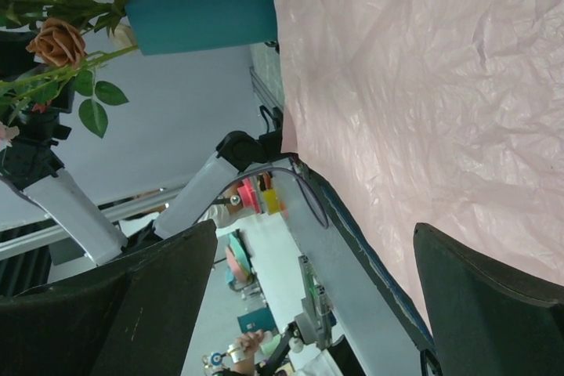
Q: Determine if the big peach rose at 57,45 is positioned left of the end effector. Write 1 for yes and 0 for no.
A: 1
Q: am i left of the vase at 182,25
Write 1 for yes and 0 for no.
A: 0
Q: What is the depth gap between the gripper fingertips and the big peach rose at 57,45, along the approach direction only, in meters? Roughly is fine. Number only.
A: 0.27
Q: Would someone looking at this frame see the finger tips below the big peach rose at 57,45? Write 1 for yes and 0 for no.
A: 1
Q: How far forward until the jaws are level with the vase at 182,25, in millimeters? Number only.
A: 379
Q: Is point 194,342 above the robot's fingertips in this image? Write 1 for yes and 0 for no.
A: 0
